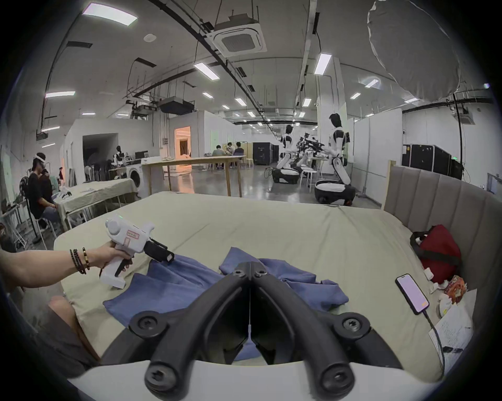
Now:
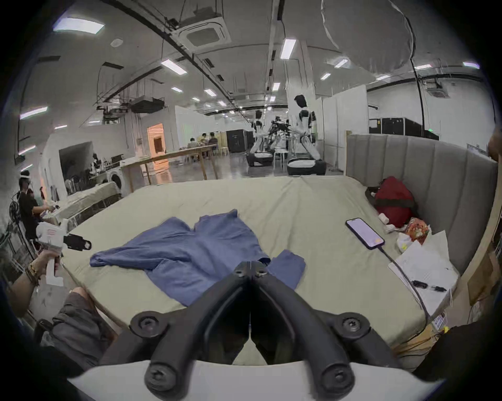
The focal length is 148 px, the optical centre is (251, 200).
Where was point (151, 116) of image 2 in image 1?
[179, 117]
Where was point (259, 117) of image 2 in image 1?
[289, 133]
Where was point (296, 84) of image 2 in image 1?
[327, 102]
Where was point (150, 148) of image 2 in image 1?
[175, 149]
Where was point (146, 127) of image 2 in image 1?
[173, 128]
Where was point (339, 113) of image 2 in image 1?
[372, 137]
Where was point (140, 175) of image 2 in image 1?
[161, 176]
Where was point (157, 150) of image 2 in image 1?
[182, 152]
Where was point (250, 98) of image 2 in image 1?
[280, 112]
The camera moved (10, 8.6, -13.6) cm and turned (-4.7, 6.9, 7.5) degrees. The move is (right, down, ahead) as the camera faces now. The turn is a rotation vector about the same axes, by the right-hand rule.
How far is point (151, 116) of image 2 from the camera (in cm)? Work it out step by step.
Same point in image 1: (179, 117)
Lens distortion: too large to triangulate
Depth ~ 576.2 cm
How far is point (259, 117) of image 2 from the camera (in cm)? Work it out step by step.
Same point in image 1: (289, 133)
Lens distortion: too large to triangulate
Depth ~ 356.8 cm
